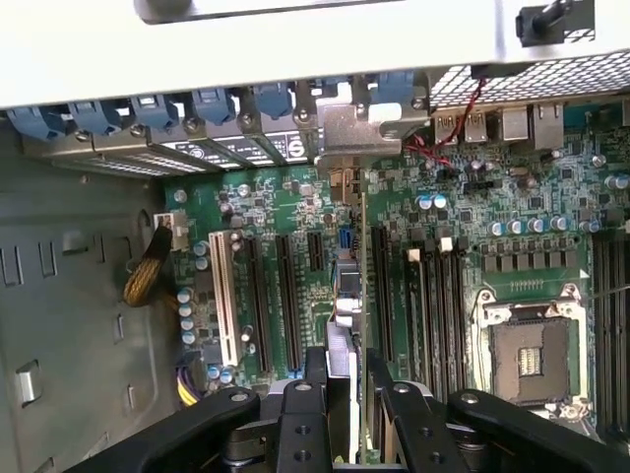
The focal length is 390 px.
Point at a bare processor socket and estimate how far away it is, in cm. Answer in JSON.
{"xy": [530, 359], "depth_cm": 25.6}
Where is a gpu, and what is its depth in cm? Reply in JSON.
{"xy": [346, 305], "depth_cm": 14.5}
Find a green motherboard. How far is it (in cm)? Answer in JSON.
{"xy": [463, 196], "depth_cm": 24.8}
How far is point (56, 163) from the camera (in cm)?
15.0
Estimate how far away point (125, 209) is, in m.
0.216
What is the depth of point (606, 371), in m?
0.253
